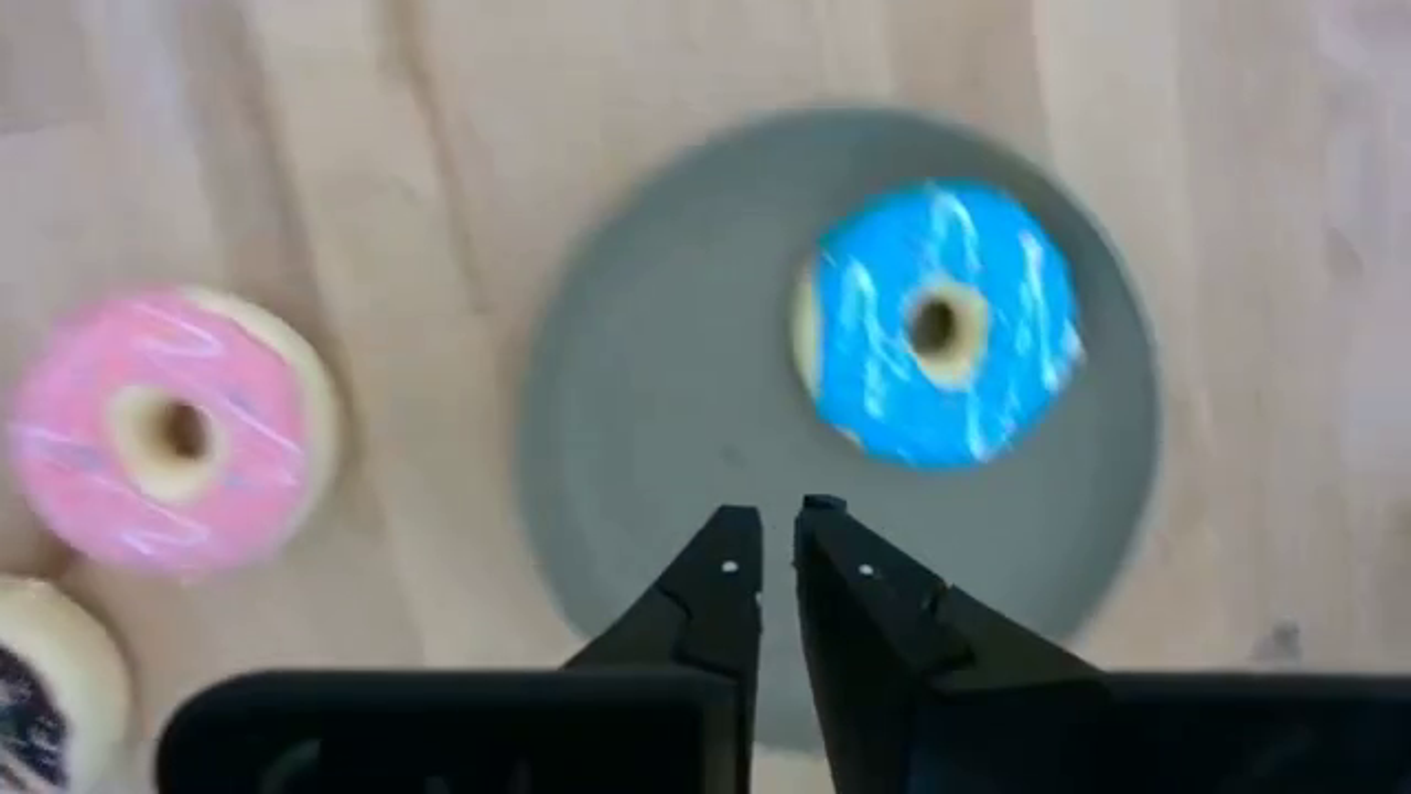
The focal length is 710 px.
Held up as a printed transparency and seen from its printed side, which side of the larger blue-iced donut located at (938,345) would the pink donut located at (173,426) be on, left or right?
left
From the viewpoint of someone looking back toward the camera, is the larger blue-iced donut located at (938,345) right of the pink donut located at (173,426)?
no
